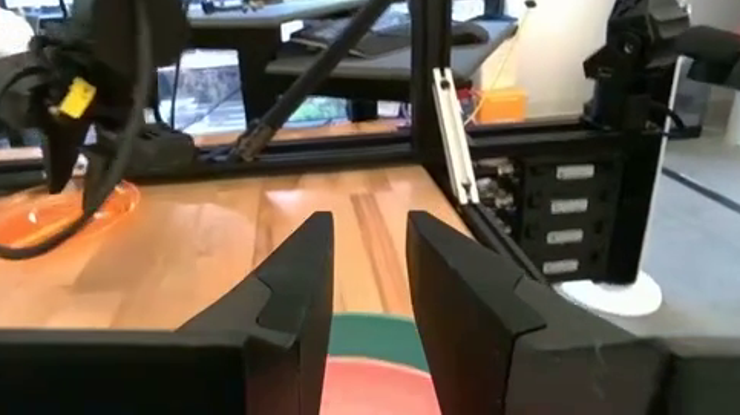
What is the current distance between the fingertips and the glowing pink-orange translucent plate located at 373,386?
0.156m.
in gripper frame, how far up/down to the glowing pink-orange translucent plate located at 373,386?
Down: 0.131m.
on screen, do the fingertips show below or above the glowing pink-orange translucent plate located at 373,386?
Above.
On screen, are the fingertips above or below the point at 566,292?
Above.
